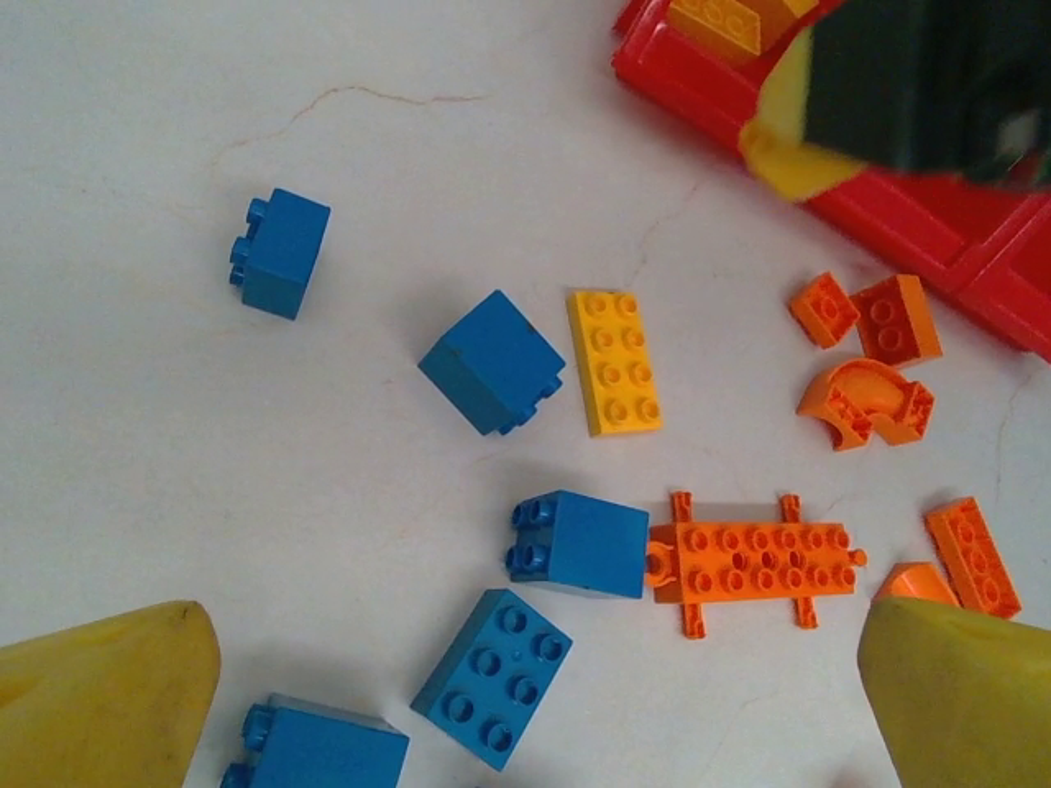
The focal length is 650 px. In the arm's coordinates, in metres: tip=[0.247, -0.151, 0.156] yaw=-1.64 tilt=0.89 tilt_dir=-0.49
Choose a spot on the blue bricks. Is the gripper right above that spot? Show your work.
Blue bricks: pixel (491, 360)
Going straight down, the gripper lands at: (346, 628)
Gap right in the image ≈ 0.037 m
Gap up in the image ≈ 0.090 m
Image right, in the arm's axes = (cos(yaw), sin(yaw)) = (cos(-1.64), sin(-1.64)) = (-0.069, -0.998)
Image up, in the arm's axes = (-sin(yaw), cos(yaw)) = (0.998, -0.069)
Move = gap right × image right + gap up × image up = 0.037 × (-0.069, -0.998) + 0.090 × (0.998, -0.069) = (0.087, -0.043) m
New position = tip + move = (0.247, -0.151) + (0.087, -0.043) = (0.334, -0.194) m
Length of the move = √(0.087² + (-0.043)²) = 0.097 m
Lined up (within 0.02 m)? 0.097 ≥ 0.02, so no
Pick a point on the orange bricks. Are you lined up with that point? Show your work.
Orange bricks: pixel (756, 567)
Going straight down, the gripper lands at: (346, 628)
Gap right in the image ≈ 0.162 m
Gap up in the image ≈ 0.022 m
Image right, in the arm's axes = (cos(yaw), sin(yaw)) = (cos(-1.64), sin(-1.64)) = (-0.069, -0.998)
Image up, in the arm's axes = (-sin(yaw), cos(yaw)) = (0.998, -0.069)
Move = gap right × image right + gap up × image up = 0.162 × (-0.069, -0.998) + 0.022 × (0.998, -0.069) = (0.011, -0.163) m
New position = tip + move = (0.247, -0.151) + (0.011, -0.163) = (0.258, -0.314) m
Length of the move = √(0.011² + (-0.163)²) = 0.163 m
Lined up (within 0.02 m)? 0.163 ≥ 0.02, so no
